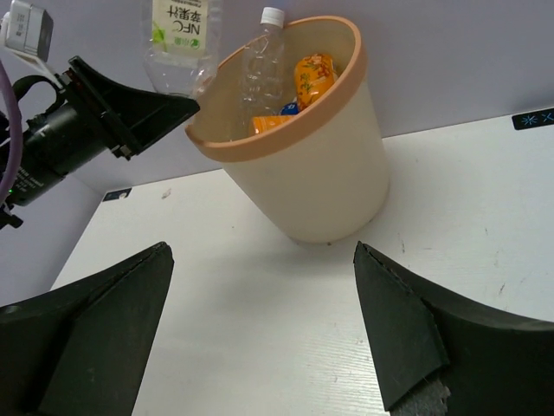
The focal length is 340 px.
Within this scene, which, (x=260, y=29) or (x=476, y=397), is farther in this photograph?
(x=260, y=29)

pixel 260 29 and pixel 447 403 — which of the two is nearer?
pixel 447 403

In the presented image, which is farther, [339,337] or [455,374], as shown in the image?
[339,337]

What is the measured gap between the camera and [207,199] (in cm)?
74.5

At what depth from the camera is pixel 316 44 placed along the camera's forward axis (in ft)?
1.55

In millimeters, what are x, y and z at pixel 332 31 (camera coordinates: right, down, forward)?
(73, -237, 440)

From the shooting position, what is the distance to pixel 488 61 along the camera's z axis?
0.47 meters

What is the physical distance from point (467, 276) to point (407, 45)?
32.7 centimetres

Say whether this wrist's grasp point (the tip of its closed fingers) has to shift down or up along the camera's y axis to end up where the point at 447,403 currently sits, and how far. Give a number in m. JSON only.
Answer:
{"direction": "down", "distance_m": 0.024}

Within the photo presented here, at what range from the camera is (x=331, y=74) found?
457mm

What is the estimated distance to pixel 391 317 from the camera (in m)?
0.10

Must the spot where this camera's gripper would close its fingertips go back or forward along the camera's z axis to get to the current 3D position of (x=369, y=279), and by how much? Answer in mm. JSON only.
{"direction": "back", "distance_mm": 23}

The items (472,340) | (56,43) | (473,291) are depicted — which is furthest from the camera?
(56,43)

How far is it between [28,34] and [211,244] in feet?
1.41

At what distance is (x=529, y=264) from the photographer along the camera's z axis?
1.289 feet

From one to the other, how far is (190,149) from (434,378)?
749mm

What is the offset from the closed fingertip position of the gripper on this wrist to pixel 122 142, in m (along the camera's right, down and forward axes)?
(-0.148, -0.087, 0.186)

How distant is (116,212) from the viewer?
2.924 ft

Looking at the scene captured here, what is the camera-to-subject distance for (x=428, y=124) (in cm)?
57.5

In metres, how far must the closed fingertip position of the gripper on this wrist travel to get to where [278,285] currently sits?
0.40

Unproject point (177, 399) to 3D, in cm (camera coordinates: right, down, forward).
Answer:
(-14.6, 27.4, 49.3)

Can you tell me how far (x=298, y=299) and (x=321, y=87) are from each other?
29.9 centimetres

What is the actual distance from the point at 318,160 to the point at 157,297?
0.29 metres

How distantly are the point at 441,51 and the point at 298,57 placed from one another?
0.20 metres

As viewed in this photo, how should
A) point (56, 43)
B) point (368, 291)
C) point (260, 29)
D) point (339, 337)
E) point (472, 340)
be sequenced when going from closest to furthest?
point (472, 340)
point (368, 291)
point (339, 337)
point (260, 29)
point (56, 43)

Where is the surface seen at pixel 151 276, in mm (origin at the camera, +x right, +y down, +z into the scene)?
(-47, 23, 125)

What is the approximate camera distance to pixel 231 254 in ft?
2.02
